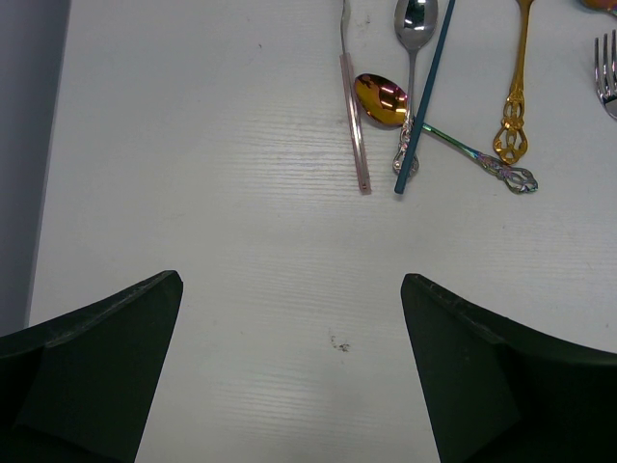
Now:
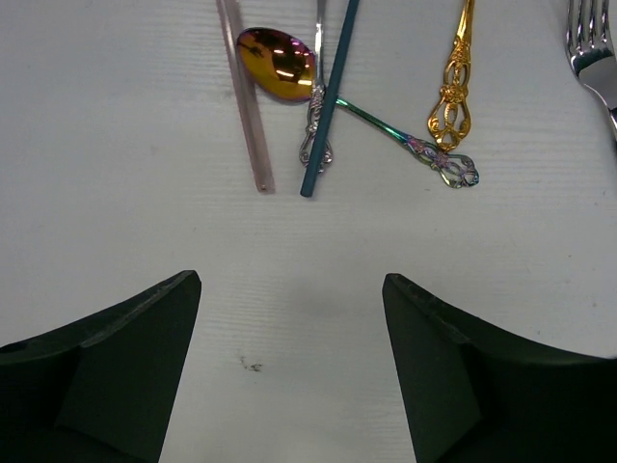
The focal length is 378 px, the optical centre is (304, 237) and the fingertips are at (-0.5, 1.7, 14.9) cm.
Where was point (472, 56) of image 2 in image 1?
[525, 97]
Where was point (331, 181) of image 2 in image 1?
[417, 186]
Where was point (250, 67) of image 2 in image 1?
[362, 97]
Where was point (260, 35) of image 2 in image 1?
[371, 76]
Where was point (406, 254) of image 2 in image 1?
[478, 248]
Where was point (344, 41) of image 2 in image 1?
[429, 84]
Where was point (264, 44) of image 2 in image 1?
[374, 82]
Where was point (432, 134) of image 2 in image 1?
[497, 152]
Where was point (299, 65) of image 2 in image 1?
[397, 98]
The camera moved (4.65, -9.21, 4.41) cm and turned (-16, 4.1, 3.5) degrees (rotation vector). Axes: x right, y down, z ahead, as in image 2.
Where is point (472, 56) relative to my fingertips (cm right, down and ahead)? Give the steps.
Match in image 1: (525, 97)
Lens distortion: small
Corrected for the turn = (525, 97) rotated by (16, -4.1, -3.5) degrees = (509, -47)
Disparity in y = -47 - 56 = -103 px
Pixels from centre = -47 - 237 = -284 px
Depth = (focal length × move down - pixels from centre × move ahead) / disparity = (378 × (-9.21) - (-284) × 4.41) / (-103) = (-3481.38 - (-1252.44)) / (-103) = -2228.94 / (-103) = 21.6 cm
Right of the camera ≈ 9.8 cm
Down from the camera ≈ -10.6 cm
Offset = (right, down, depth) - fingertips = (9.8, -10.6, 21.6) - (-0.5, 1.7, 14.9) = (10.3, -12.3, 6.7) cm
If I closed now, would that point be between the fingertips? no
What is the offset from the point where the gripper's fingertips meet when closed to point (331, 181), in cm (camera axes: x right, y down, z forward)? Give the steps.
Match in image 1: (417, 186)
Lens distortion: small
Corrected for the turn = (417, 186) rotated by (16, -4.1, -3.5) degrees = (389, 67)
Disparity in y = 67 - 181 = -114 px
Pixels from centre = 67 - 237 = -170 px
Depth = (focal length × move down - pixels from centre × move ahead) / disparity = (378 × (-9.21) - (-170) × 4.41) / (-114) = (-3481.38 - (-749.7)) / (-114) = -2731.68 / (-114) = 24.0 cm
Right of the camera = (x - centre x) × depth / focal length = (331 - 304) × 24.0 / 378 = 1.7 cm
Down from the camera = (y - centre y) × depth / focal length = (181 - 237) × 24.0 / 378 = -3.6 cm
Offset = (right, down, depth) - fingertips = (1.7, -3.6, 24.0) - (-0.5, 1.7, 14.9) = (2.2, -5.3, 9.1) cm
If I closed now, would that point be between the fingertips? no
